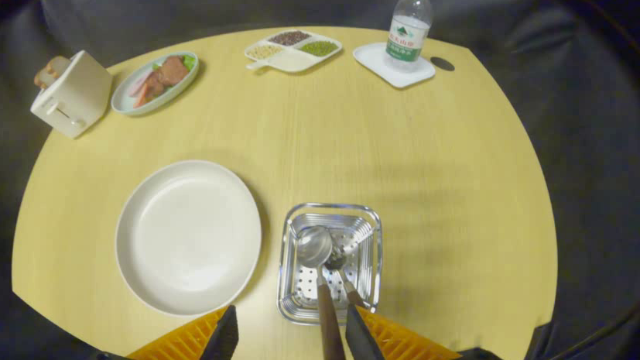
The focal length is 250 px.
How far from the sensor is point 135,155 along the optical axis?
0.354 m

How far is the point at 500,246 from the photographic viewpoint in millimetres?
278

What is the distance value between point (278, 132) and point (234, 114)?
0.298ft

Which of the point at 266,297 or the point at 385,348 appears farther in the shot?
the point at 266,297

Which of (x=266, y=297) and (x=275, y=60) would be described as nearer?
(x=266, y=297)

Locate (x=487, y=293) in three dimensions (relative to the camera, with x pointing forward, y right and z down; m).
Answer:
(0.247, 0.225, 0.156)

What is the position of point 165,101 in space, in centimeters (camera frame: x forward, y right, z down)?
(40.6, -29.0, -19.0)

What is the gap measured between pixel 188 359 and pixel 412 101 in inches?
18.11

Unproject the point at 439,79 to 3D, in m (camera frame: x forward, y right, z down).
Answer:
(0.435, 0.242, -0.242)

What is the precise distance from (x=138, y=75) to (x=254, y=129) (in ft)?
1.369

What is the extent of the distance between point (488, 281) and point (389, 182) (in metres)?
0.206

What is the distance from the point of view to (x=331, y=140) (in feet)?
1.166

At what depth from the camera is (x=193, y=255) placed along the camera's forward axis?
0.269 m

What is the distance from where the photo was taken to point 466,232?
0.288 m

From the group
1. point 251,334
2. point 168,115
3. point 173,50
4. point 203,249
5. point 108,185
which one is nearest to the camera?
point 251,334

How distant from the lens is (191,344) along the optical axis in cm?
7.7

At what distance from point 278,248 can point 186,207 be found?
14.0cm

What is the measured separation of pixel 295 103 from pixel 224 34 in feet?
1.395

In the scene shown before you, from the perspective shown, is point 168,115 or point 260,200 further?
point 168,115

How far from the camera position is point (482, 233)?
288mm

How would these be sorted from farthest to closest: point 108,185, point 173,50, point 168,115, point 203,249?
point 173,50 → point 168,115 → point 108,185 → point 203,249

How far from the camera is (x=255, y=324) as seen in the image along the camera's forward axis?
0.232 meters

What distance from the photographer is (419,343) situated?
0.278ft
